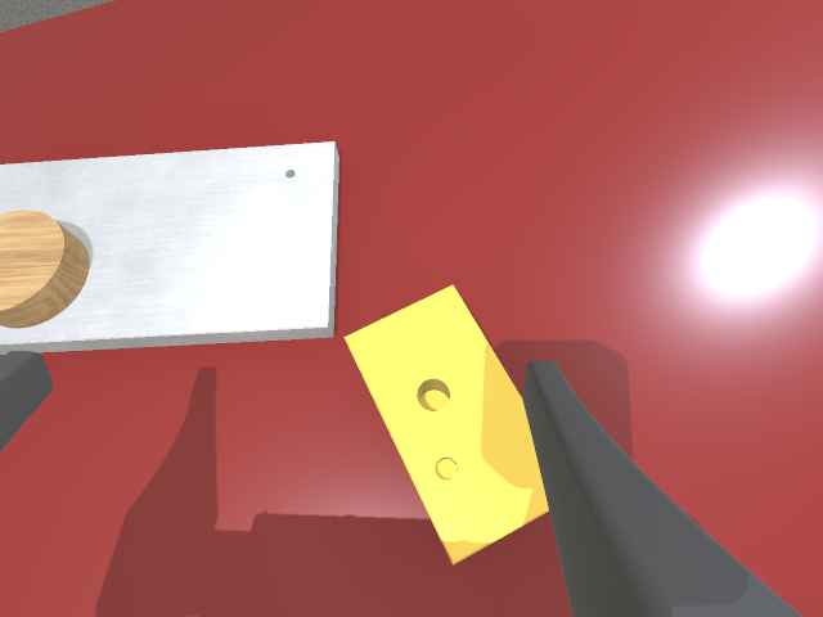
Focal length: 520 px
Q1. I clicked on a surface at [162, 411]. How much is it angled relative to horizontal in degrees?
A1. 0 degrees

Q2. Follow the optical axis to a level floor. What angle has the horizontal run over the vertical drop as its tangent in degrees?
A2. 24 degrees

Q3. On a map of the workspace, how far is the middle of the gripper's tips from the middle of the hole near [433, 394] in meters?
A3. 0.03 m

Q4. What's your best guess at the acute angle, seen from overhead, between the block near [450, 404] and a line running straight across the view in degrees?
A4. 63 degrees

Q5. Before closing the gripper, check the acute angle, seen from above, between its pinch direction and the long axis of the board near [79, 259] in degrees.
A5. 3 degrees

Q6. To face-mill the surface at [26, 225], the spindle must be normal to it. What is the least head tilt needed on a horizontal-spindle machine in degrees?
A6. 90 degrees

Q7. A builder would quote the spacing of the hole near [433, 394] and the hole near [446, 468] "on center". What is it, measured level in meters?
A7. 0.02 m

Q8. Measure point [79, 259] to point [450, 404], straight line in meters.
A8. 0.15 m

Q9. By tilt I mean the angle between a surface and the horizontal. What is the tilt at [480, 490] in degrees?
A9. 0 degrees

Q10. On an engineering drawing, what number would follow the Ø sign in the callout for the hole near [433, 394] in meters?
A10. 0.01 m

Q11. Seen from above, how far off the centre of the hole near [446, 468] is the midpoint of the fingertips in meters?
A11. 0.04 m

